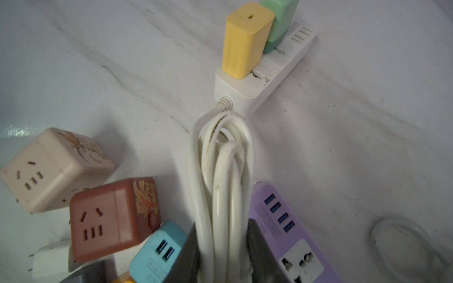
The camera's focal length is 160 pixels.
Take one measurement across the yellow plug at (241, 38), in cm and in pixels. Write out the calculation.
Real size ≈ 3.8 cm
Opposite edges: (225, 33), (264, 46)
Size in pixels = √((264 - 225)² + (46 - 33)²) = 41 px
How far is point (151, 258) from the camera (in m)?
0.157
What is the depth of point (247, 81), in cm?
15.6
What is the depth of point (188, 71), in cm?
22.9
